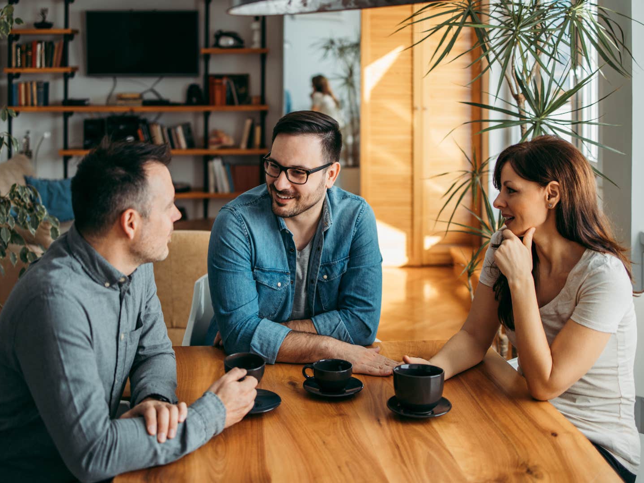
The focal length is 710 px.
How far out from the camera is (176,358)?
1644 mm

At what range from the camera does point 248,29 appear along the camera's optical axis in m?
6.87

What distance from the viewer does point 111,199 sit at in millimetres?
1308

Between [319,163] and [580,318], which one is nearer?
[580,318]

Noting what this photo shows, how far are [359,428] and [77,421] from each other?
48cm

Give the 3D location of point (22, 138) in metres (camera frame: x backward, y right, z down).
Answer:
(-6.72, -2.90, -1.00)

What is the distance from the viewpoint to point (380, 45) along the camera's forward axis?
5.93 metres

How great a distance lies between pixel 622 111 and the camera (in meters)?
2.59

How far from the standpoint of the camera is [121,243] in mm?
1344

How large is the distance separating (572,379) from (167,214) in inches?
34.5

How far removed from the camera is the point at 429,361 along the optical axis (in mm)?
1555

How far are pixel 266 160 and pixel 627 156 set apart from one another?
142 cm

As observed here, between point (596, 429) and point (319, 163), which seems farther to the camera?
point (319, 163)

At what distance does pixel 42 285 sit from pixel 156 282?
170cm

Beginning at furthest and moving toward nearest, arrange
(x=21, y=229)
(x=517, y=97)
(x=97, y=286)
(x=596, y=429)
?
(x=21, y=229) > (x=517, y=97) > (x=596, y=429) > (x=97, y=286)

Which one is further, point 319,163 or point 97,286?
point 319,163

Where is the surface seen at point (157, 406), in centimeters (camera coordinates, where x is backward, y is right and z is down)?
(-121, -28, 28)

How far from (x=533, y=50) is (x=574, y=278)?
3.68ft

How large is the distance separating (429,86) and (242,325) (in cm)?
462

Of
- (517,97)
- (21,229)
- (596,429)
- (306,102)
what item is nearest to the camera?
(596,429)

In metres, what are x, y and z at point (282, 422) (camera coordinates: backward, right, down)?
(-1.27, -0.07, 0.33)

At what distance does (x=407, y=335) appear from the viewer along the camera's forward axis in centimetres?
419

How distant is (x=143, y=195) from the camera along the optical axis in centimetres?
133
